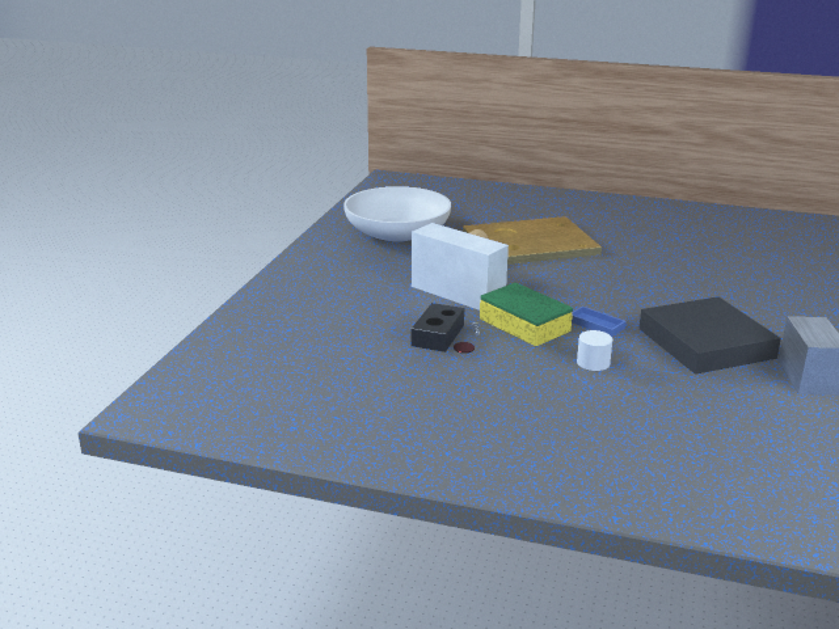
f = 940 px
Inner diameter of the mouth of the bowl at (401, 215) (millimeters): 159
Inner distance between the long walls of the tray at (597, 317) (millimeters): 28
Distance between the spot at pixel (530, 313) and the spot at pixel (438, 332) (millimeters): 117
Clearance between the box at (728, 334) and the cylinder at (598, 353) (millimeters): 79
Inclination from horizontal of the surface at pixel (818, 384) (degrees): 90
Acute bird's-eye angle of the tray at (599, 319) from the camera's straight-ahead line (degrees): 49
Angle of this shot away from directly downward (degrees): 64
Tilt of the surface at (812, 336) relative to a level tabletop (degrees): 0
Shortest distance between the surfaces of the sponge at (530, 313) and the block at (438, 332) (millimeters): 25
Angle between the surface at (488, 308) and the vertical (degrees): 2
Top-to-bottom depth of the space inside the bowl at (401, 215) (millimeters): 41
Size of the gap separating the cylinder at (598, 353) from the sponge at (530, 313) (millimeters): 51
